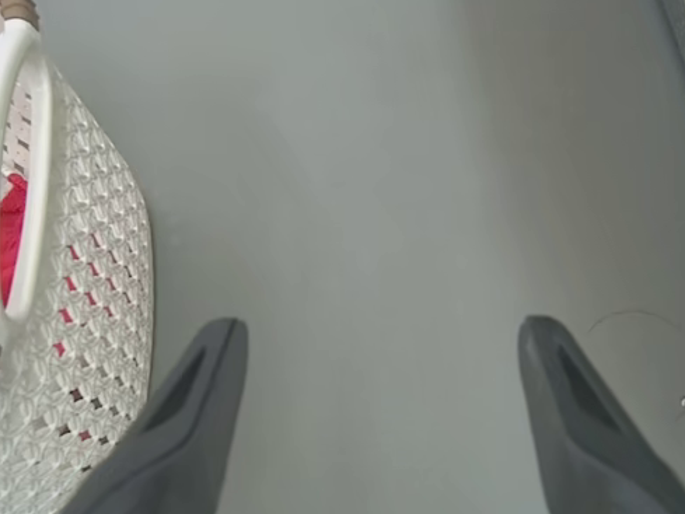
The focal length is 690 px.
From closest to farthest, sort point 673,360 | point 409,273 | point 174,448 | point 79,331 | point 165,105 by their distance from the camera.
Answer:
point 174,448 → point 79,331 → point 673,360 → point 409,273 → point 165,105

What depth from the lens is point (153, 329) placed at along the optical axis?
36.6cm

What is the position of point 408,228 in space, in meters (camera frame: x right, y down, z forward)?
(0.034, -0.014, 0.356)

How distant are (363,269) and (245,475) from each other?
11.5 cm

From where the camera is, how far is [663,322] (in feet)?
1.004

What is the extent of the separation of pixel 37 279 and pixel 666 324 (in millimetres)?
258

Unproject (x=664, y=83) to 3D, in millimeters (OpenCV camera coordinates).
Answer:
(166, -90, 353)

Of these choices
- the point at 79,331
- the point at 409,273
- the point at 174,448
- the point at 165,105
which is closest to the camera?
the point at 174,448

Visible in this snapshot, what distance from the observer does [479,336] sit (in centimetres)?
32.5

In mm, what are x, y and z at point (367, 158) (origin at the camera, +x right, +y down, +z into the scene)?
(14, -52, 378)

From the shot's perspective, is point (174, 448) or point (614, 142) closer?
point (174, 448)

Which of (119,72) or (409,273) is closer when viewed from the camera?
(409,273)

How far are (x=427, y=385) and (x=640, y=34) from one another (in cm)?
22.0

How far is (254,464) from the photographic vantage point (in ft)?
1.070

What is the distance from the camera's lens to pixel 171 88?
42.7 cm

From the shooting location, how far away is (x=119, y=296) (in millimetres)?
303

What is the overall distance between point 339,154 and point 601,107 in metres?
0.139

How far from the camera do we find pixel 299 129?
0.395 meters

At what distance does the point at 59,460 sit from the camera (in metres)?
0.257

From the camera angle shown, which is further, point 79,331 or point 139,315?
point 139,315

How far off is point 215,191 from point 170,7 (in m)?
0.137

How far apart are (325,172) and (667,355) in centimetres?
19.6

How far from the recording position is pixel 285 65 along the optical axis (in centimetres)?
41.4
